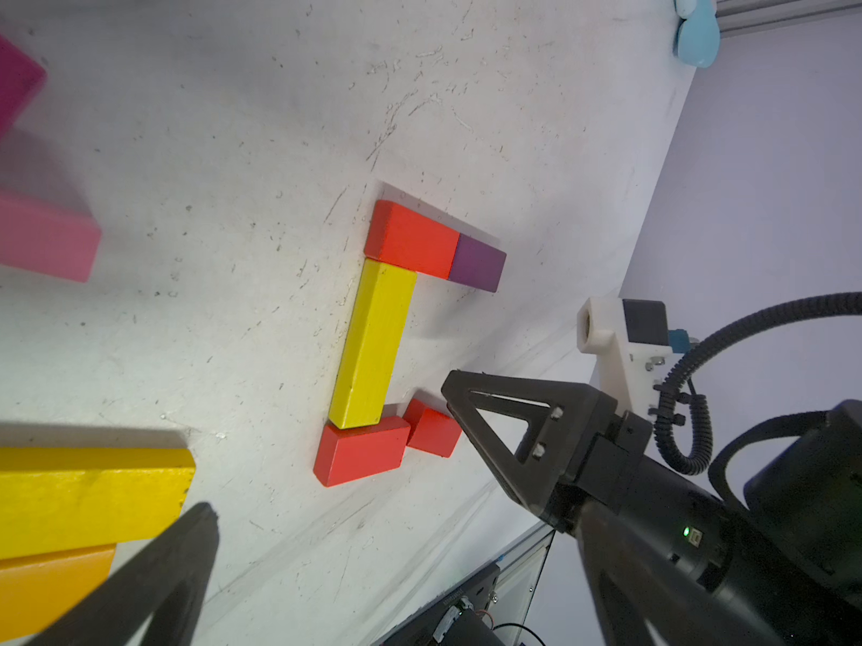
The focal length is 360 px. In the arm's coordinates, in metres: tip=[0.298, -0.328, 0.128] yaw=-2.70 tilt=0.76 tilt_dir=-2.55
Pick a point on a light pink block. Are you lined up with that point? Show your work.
Light pink block: pixel (24, 227)
Spot straight below the gripper: (242, 372)
Gap right in the image ≈ -0.054 m
Gap up in the image ≈ 0.070 m
Image right, in the arm's axes = (cos(yaw), sin(yaw)) = (cos(-2.70), sin(-2.70)) = (-0.904, -0.427)
Image up, in the arm's axes = (-sin(yaw), cos(yaw)) = (0.427, -0.904)
Move = gap right × image right + gap up × image up = -0.054 × (-0.904, -0.427) + 0.070 × (0.427, -0.904) = (0.079, -0.040) m
Target = tip + move = (0.298, -0.328) + (0.079, -0.040) = (0.377, -0.368) m
Length of the move = √(0.079² + (-0.040)²) = 0.089 m
Lined up (within 0.02 m)? 0.089 ≥ 0.02, so no
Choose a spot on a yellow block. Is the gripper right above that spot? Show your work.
Yellow block: pixel (387, 283)
Spot straight below the gripper: (242, 372)
Gap right in the image ≈ 0.075 m
Gap up in the image ≈ 0.029 m
Image right, in the arm's axes = (cos(yaw), sin(yaw)) = (cos(-2.70), sin(-2.70)) = (-0.904, -0.427)
Image up, in the arm's axes = (-sin(yaw), cos(yaw)) = (0.427, -0.904)
Move = gap right × image right + gap up × image up = 0.075 × (-0.904, -0.427) + 0.029 × (0.427, -0.904) = (-0.055, -0.058) m
Target = tip + move = (0.298, -0.328) + (-0.055, -0.058) = (0.243, -0.386) m
Length of the move = √((-0.055)² + (-0.058)²) = 0.080 m
Lined up (within 0.02 m)? 0.080 ≥ 0.02, so no
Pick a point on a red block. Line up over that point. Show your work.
Red block: pixel (362, 451)
Spot straight below the gripper: (242, 372)
Gap right in the image ≈ 0.055 m
Gap up in the image ≈ -0.066 m
Image right, in the arm's axes = (cos(yaw), sin(yaw)) = (cos(-2.70), sin(-2.70)) = (-0.904, -0.427)
Image up, in the arm's axes = (-sin(yaw), cos(yaw)) = (0.427, -0.904)
Move = gap right × image right + gap up × image up = 0.055 × (-0.904, -0.427) + (-0.066) × (0.427, -0.904) = (-0.078, 0.036) m
Target = tip + move = (0.298, -0.328) + (-0.078, 0.036) = (0.220, -0.292) m
Length of the move = √((-0.078)² + 0.036²) = 0.086 m
Lined up already (within 0.02 m)? 0.086 ≥ 0.02, so no
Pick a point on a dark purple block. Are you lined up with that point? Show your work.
Dark purple block: pixel (477, 267)
Spot straight below the gripper: (242, 372)
Gap right in the image ≈ 0.156 m
Gap up in the image ≈ 0.024 m
Image right, in the arm's axes = (cos(yaw), sin(yaw)) = (cos(-2.70), sin(-2.70)) = (-0.904, -0.427)
Image up, in the arm's axes = (-sin(yaw), cos(yaw)) = (0.427, -0.904)
Move = gap right × image right + gap up × image up = 0.156 × (-0.904, -0.427) + 0.024 × (0.427, -0.904) = (-0.131, -0.088) m
Target = tip + move = (0.298, -0.328) + (-0.131, -0.088) = (0.167, -0.416) m
Length of the move = √((-0.131)² + (-0.088)²) = 0.158 m
Lined up (within 0.02 m)? 0.158 ≥ 0.02, so no
